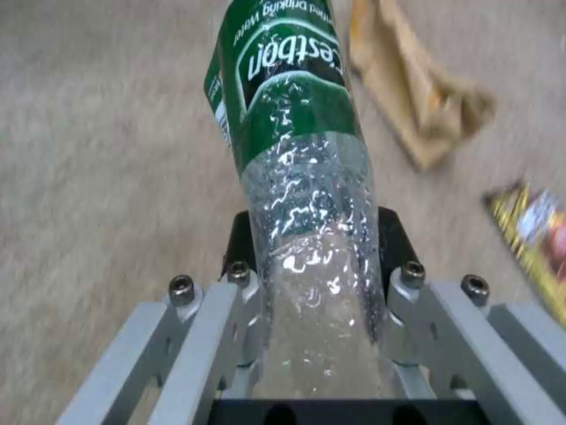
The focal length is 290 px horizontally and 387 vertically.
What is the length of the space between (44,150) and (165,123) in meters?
0.095

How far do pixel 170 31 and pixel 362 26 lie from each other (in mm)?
218

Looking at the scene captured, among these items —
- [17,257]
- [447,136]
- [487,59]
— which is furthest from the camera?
[487,59]

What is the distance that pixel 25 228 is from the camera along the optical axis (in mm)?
209

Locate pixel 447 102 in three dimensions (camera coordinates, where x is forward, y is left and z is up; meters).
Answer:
(0.280, -0.160, 0.082)

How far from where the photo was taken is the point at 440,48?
412mm

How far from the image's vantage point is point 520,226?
307 mm

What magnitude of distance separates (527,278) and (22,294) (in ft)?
1.436

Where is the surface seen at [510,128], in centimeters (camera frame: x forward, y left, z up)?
(38.0, -30.2, 8.5)

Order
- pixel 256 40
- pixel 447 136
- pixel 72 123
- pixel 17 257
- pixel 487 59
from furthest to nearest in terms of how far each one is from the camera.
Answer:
pixel 487 59, pixel 447 136, pixel 72 123, pixel 17 257, pixel 256 40

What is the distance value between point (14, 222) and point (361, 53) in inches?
13.72

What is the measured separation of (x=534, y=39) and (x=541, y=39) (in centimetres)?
1.7

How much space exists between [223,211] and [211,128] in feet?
0.225

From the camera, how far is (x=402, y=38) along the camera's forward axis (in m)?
0.306

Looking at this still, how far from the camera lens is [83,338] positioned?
192 millimetres

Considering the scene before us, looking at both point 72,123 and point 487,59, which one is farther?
point 487,59

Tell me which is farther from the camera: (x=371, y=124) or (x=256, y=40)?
(x=371, y=124)

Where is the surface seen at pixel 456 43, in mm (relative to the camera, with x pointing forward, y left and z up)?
(427, -258, 191)

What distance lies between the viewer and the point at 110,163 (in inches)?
9.52

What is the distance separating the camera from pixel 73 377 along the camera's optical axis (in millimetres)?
183

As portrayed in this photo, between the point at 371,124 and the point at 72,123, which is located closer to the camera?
the point at 72,123

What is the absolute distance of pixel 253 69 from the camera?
0.110 meters

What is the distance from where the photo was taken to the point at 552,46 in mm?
485
